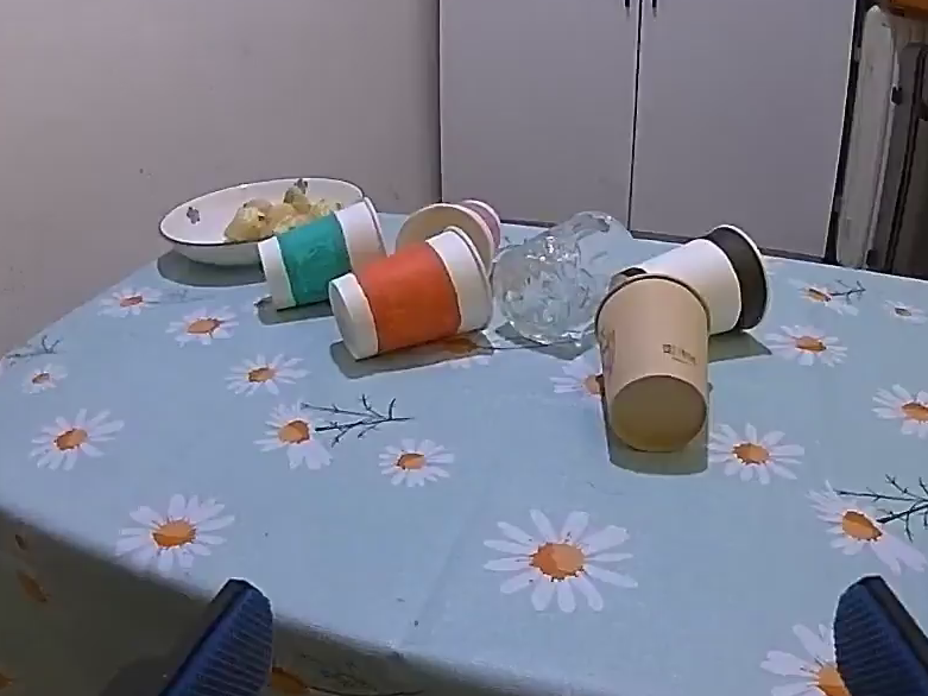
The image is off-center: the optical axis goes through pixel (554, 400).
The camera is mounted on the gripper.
Q1. Determine the 3D coordinates of the dark lid in the camera frame, defined as x right, y down, z forward, and express them in centimetres.
A1. 13.3, -7.7, 47.0

